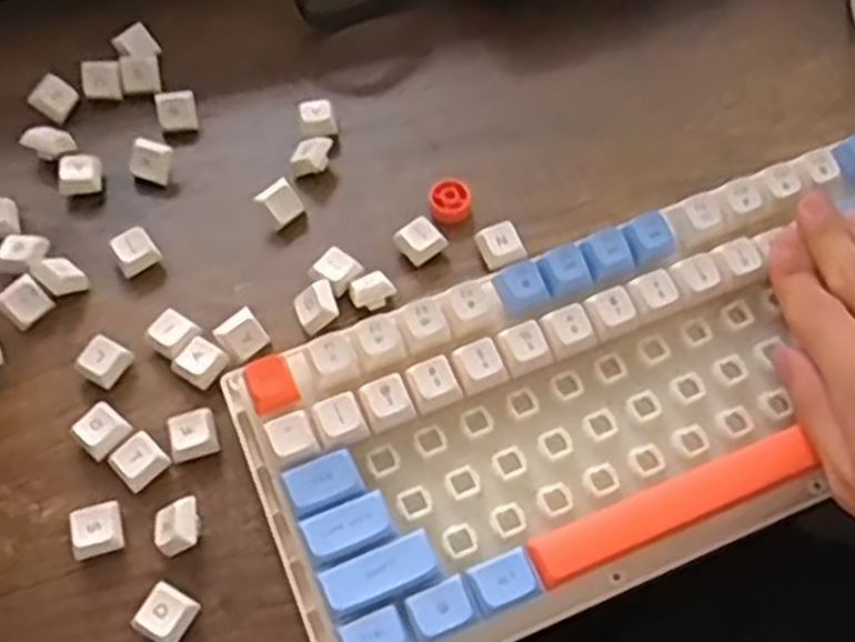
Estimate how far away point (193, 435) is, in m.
0.346
